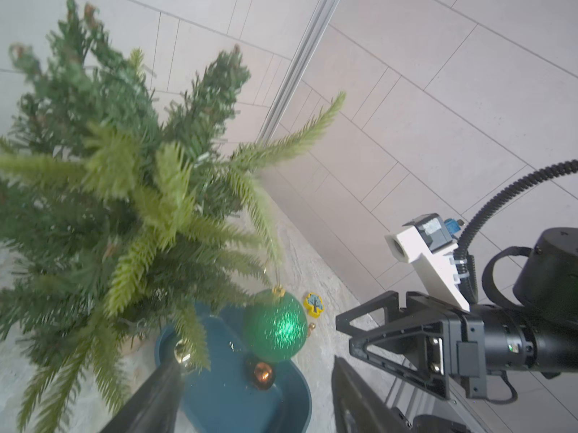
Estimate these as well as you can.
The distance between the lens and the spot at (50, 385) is 155 mm.
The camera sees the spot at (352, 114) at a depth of 667 mm.
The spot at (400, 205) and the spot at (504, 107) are 242 mm apart.
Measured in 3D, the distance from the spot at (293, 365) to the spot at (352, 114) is 570 mm.
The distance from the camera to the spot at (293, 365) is 402 mm.
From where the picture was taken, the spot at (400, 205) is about 648 mm away.
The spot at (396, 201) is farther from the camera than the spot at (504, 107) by 132 mm.
